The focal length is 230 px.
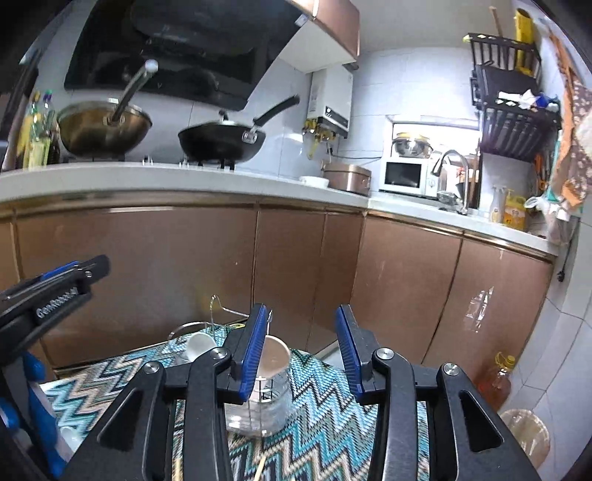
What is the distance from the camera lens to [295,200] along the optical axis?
635 millimetres

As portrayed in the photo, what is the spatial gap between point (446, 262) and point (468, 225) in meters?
0.18

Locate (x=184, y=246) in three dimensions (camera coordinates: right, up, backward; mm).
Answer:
(-235, 11, -419)

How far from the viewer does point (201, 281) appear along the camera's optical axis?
0.47 meters

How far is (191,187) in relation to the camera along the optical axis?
39.3 cm

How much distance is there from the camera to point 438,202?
1.19m

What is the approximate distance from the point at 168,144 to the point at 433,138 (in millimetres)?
1546

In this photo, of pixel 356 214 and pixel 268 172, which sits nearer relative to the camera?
pixel 356 214

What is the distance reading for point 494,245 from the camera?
2.046ft

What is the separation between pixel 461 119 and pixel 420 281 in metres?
1.14

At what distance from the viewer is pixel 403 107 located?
4.130 feet

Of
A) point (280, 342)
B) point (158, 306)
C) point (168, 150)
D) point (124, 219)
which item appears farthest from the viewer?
point (168, 150)

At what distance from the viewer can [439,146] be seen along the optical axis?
3.883 feet

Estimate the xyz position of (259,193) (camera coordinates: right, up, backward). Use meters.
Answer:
(-0.098, 0.139, -0.523)

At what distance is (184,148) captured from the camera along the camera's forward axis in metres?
0.65

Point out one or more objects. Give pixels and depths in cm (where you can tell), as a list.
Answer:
- wire rack (218, 314)
- thin wooden stick (261, 468)
- oil bottle (495, 377)
- zigzag-patterned cloth (325, 417): 27.1 cm
- microwave (405, 177): 131.1 cm
- clear glass jar (266, 403)

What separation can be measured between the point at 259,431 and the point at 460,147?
1.65m

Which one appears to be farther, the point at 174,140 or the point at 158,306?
the point at 174,140
